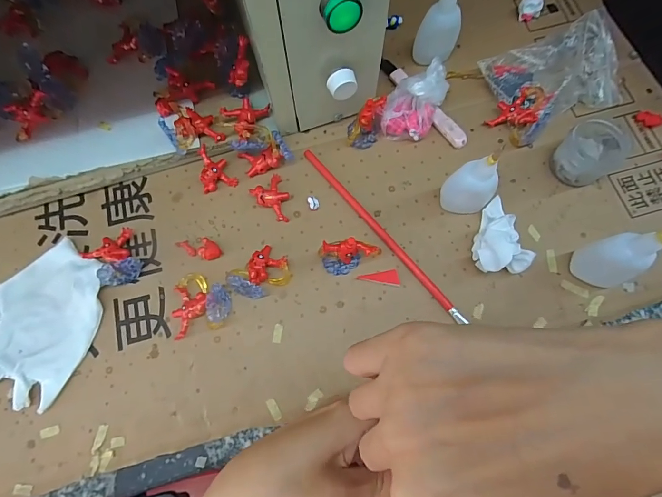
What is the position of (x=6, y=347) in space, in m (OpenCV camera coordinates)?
(-0.295, 0.090, 0.344)

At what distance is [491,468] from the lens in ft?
0.405

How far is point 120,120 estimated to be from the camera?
396mm

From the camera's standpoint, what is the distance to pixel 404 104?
0.390 m

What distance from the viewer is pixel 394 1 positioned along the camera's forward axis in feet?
1.483

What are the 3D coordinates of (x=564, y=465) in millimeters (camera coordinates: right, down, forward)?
(73, 68, 118)

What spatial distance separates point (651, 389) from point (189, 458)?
1.103ft

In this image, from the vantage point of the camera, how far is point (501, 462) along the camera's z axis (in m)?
0.123

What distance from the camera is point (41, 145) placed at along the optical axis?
0.385 metres

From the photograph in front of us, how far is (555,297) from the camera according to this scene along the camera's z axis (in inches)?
13.96

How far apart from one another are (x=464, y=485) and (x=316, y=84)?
329 mm

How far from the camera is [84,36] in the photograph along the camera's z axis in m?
0.426

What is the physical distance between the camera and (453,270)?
0.360 m

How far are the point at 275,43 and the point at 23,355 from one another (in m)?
0.352

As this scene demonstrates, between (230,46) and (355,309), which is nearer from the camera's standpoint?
(355,309)

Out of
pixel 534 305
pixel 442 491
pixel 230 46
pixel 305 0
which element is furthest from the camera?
pixel 230 46

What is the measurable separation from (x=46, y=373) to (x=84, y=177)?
187mm

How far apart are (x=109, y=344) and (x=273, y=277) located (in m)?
0.161

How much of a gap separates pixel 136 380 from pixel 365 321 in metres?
0.213

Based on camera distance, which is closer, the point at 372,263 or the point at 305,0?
the point at 305,0

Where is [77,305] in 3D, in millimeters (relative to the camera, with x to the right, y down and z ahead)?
(-234, 53, 350)

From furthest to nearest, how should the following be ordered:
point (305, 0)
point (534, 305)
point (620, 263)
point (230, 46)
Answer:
point (230, 46) → point (534, 305) → point (620, 263) → point (305, 0)

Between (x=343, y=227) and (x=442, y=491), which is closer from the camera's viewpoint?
(x=442, y=491)
